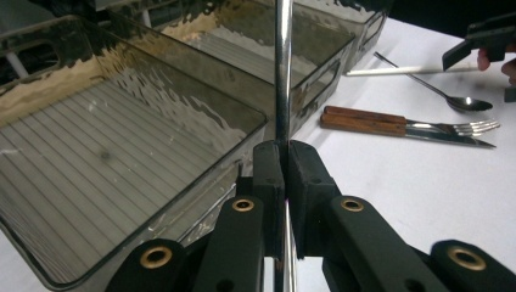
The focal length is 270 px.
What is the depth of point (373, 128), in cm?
29.9
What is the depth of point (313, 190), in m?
0.07
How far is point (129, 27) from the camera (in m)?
0.30
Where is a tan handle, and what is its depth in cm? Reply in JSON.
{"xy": [338, 122], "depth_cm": 30.0}
